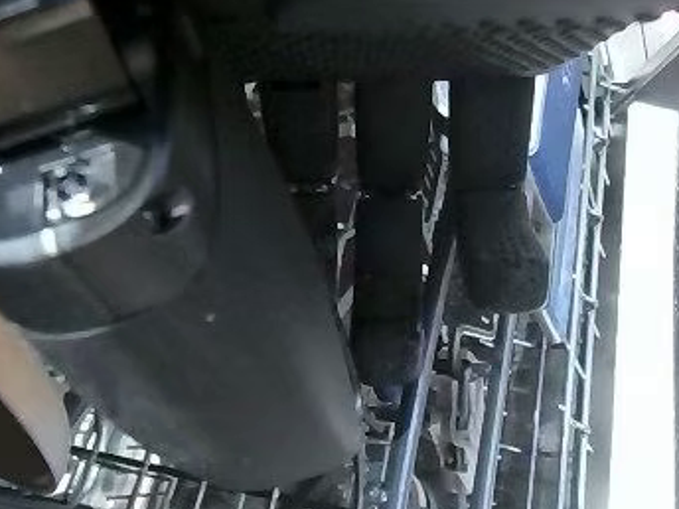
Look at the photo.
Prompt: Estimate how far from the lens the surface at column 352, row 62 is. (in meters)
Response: The surface at column 352, row 62 sits about 0.070 meters away.

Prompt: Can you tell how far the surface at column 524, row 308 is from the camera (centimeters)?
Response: I'd estimate 13.1 centimeters.

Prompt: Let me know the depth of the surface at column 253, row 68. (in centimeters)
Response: I'd estimate 6.6 centimeters.

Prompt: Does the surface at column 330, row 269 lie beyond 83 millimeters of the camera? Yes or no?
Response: yes

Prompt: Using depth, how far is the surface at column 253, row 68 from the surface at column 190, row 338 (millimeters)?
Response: Roughly 30 millimeters in a straight line.

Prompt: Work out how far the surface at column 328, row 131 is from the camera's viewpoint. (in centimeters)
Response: 13.1 centimeters from the camera.

